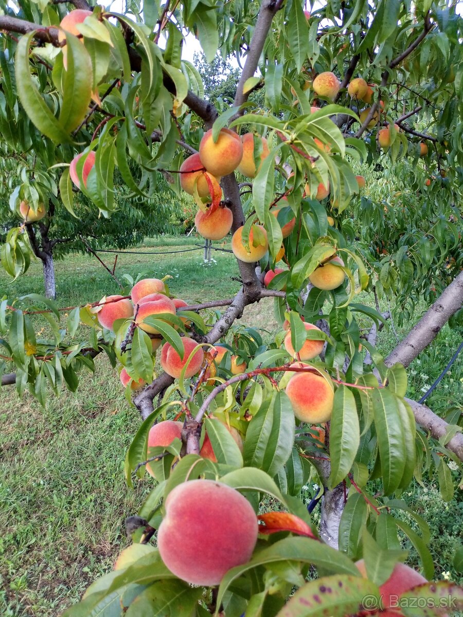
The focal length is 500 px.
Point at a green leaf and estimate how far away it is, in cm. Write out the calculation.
Pixel: (34, 95)
Endpoints: (19, 39), (55, 142)
Size in pixels = sqrt((55 - 19)^2 + (142 - 39)^2) = 109 px
Real size ≈ 11.0 cm
Depth = focal length * real size / size in pixels = 500 * 11.0 / 109 = 50.5 cm
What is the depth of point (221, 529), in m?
0.42
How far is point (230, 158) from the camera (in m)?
0.69
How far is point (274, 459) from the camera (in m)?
0.57
